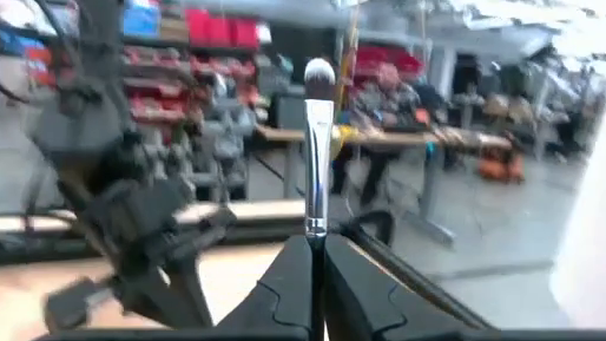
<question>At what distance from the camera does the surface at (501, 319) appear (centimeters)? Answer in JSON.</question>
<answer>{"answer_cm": 188}</answer>
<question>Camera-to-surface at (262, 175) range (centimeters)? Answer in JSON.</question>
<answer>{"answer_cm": 331}</answer>
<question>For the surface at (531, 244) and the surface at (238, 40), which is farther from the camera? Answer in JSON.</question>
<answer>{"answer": "surface at (531, 244)"}</answer>
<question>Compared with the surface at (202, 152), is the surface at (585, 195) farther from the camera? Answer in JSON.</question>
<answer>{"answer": false}</answer>
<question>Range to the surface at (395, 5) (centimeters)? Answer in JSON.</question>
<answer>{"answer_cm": 412}</answer>
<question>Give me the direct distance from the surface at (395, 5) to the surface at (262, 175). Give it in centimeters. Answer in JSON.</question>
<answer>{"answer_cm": 234}</answer>
